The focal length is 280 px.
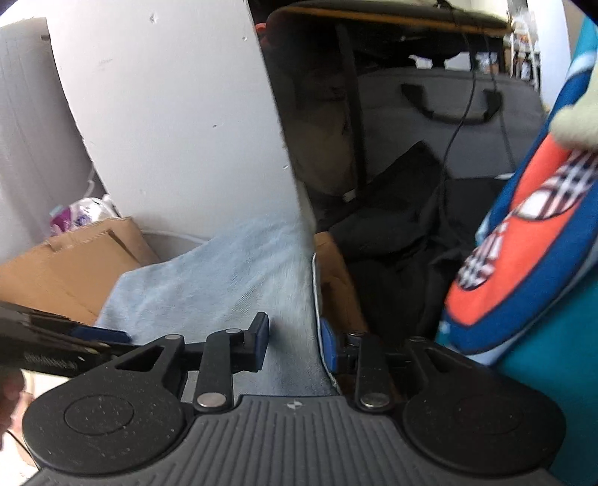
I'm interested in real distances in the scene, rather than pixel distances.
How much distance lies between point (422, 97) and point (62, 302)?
2.585 feet

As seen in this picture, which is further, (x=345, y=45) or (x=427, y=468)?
(x=345, y=45)

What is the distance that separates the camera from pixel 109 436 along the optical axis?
0.119ft

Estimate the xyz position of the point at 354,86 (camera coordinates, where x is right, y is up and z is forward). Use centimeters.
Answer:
(8.6, 23.7, 34.1)

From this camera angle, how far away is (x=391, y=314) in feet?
0.871

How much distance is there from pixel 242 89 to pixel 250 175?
9.8 cm

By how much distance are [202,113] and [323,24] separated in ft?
0.758

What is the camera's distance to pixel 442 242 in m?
0.294

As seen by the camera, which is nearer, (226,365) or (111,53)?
(226,365)

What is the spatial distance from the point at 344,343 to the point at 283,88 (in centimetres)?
62.9

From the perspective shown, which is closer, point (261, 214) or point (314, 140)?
point (261, 214)

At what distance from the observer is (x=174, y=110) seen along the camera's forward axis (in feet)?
0.806

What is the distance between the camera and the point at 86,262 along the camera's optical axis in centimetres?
31.6

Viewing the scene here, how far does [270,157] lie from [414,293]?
8.36 inches

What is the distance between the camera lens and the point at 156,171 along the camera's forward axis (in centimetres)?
28.5

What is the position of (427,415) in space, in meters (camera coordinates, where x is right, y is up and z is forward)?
(0.028, -0.035, 0.047)

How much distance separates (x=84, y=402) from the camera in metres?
0.043

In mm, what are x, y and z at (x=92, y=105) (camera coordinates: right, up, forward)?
(-235, 170, 222)

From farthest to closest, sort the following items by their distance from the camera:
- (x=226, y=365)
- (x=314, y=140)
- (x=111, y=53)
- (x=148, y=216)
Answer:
(x=314, y=140)
(x=148, y=216)
(x=111, y=53)
(x=226, y=365)

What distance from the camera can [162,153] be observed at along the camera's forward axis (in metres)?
0.273

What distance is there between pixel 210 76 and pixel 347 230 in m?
0.243

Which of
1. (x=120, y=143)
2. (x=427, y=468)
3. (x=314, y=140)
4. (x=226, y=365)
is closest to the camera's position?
(x=427, y=468)

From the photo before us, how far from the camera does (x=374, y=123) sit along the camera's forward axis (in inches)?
17.09
